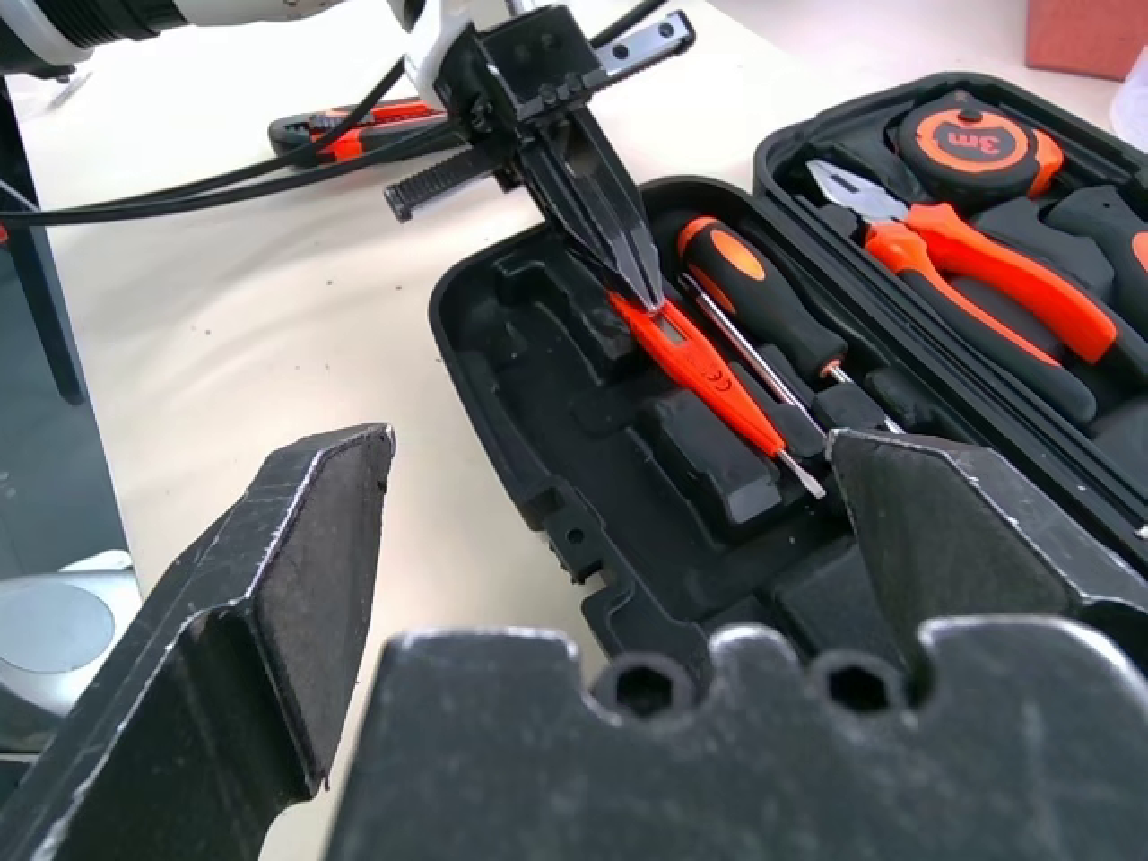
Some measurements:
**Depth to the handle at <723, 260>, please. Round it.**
11in

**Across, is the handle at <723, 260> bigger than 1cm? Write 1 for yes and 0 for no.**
1

